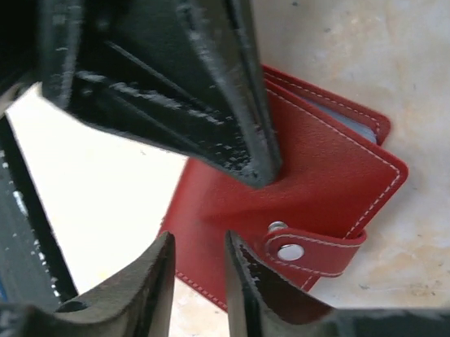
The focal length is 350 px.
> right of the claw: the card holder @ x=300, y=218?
yes
